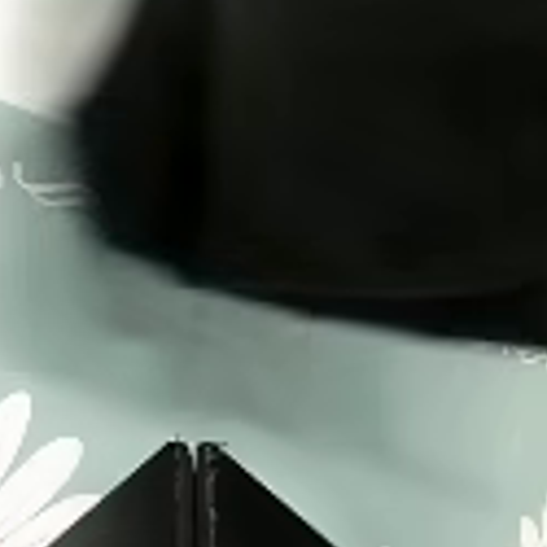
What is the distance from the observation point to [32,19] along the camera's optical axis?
291 mm

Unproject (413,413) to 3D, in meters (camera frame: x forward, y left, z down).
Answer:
(0.404, -0.053, 0.054)

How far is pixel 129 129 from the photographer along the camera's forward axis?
1.027 ft

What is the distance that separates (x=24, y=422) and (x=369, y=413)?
0.479 ft

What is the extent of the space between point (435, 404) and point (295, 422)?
0.255ft

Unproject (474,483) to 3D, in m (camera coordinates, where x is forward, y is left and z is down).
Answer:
(0.431, -0.082, 0.086)

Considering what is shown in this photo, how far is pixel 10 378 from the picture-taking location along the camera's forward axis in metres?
0.282

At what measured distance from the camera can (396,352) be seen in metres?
0.398

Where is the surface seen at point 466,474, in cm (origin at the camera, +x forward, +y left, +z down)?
(42.6, -7.7, 8.1)

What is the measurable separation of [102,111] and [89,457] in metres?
0.101

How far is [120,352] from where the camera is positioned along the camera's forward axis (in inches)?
12.14

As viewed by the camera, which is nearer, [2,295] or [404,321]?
[2,295]

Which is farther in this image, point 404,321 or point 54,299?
point 404,321

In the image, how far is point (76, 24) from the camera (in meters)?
0.300

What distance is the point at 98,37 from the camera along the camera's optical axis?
0.306m

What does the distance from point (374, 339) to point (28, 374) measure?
5.76 inches

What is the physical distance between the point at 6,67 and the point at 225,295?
0.100m

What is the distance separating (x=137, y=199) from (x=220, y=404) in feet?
0.236

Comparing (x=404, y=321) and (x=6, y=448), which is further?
(x=404, y=321)

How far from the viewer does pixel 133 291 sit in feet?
1.025

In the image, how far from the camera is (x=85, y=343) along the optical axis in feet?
0.983
